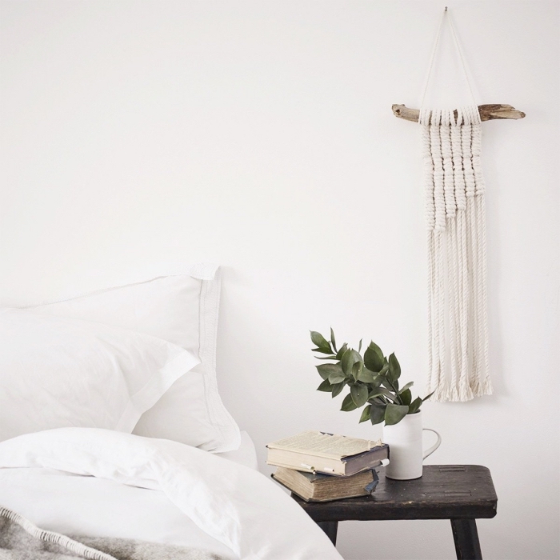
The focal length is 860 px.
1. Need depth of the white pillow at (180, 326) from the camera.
189 centimeters.
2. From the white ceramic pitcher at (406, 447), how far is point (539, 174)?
About 73 centimeters, straight-line.
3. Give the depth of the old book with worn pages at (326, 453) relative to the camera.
It's roughly 159 centimeters from the lens.
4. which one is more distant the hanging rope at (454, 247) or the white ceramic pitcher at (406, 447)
That's the hanging rope.
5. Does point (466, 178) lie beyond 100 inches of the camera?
Nope.
